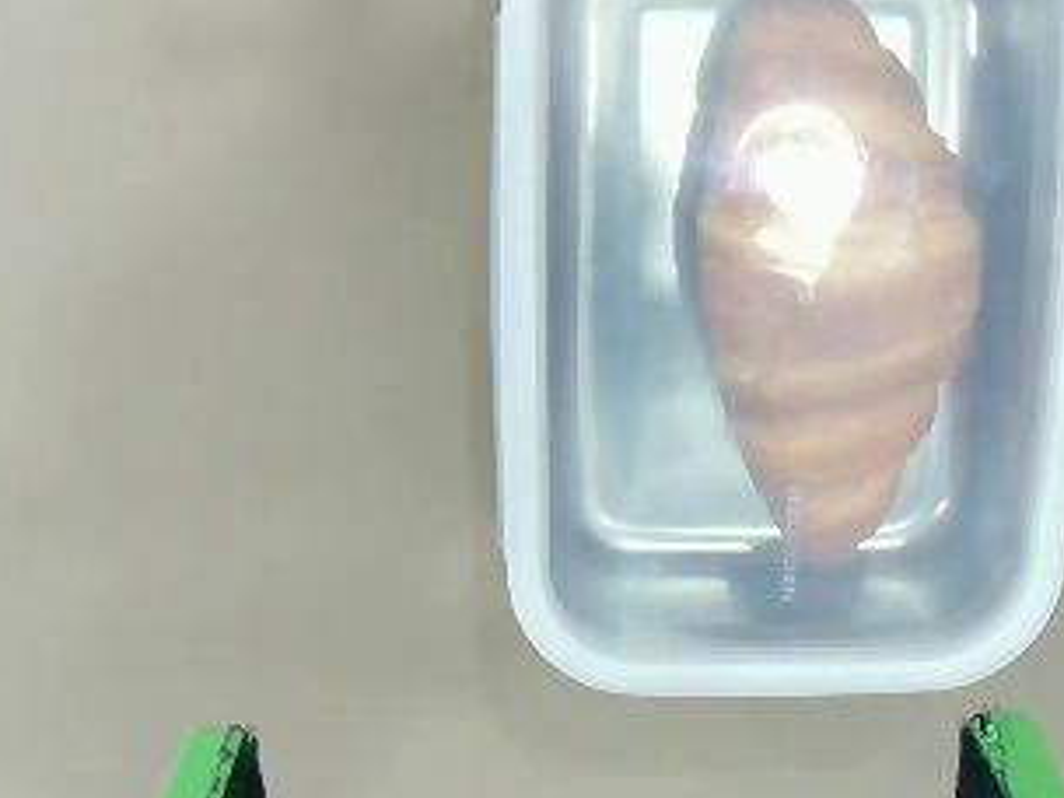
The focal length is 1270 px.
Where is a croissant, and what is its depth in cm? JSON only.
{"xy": [831, 246], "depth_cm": 28.1}
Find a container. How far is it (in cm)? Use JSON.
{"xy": [659, 579], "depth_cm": 35.1}
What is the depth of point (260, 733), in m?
0.369
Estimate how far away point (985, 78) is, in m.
0.307
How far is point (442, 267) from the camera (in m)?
0.329
